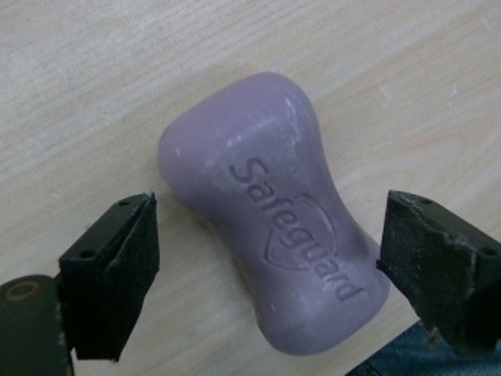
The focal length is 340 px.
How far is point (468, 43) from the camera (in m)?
0.149
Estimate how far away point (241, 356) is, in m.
0.140
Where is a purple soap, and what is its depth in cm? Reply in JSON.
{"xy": [276, 215], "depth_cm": 10.3}
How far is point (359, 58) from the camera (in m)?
0.136
